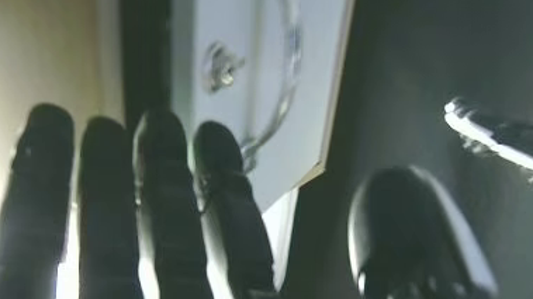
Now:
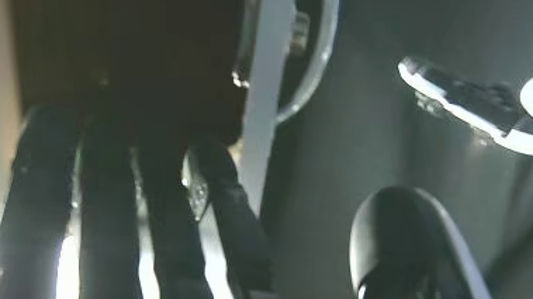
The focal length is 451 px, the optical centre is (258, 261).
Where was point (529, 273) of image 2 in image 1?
out of view
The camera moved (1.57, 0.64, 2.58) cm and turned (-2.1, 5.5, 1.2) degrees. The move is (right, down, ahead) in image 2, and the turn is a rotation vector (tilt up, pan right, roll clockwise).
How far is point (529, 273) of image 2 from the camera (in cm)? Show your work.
Same point in image 1: out of view, so can't triangulate
Estimated depth ≈ 96.3 cm
